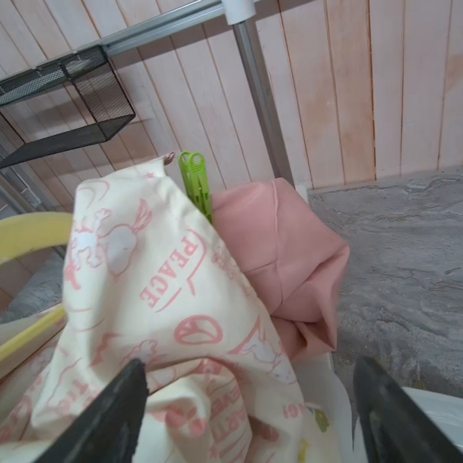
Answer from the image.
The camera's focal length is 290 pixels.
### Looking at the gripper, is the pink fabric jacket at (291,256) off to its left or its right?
right

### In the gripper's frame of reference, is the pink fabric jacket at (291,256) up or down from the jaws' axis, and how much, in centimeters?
down 5.6 centimeters

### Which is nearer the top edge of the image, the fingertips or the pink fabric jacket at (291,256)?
the pink fabric jacket at (291,256)

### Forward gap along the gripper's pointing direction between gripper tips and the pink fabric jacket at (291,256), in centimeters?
14.4 centimeters

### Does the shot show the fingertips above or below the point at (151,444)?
above

